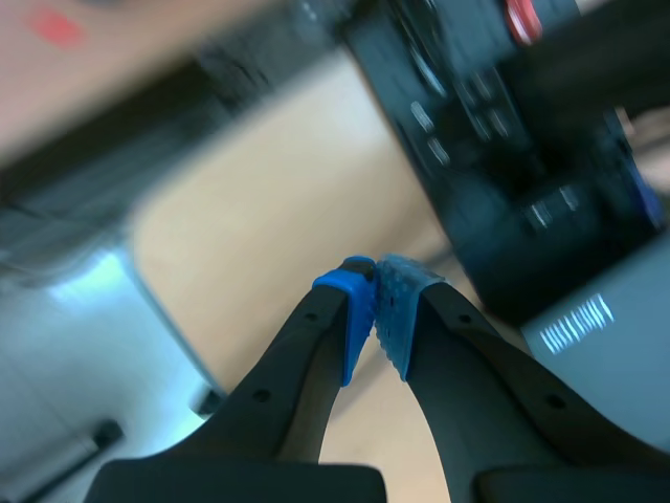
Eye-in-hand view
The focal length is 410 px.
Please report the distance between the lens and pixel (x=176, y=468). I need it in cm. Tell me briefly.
4.6 centimetres, roughly.
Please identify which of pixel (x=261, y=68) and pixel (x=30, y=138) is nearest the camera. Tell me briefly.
Pixel (x=30, y=138) is closer.
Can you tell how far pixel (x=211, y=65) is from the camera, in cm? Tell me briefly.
Looks like 45.4 centimetres.
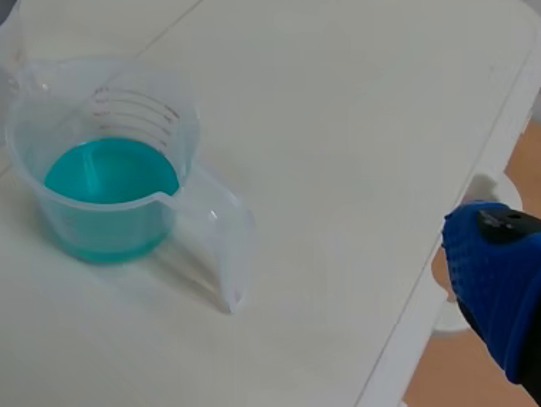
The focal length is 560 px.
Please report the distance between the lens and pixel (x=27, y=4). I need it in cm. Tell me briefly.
43.0 centimetres, roughly.
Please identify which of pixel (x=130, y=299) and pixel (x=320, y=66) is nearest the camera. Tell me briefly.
Pixel (x=130, y=299) is closer.
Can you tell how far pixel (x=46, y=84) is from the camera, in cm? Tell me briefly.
Looks like 29.3 centimetres.
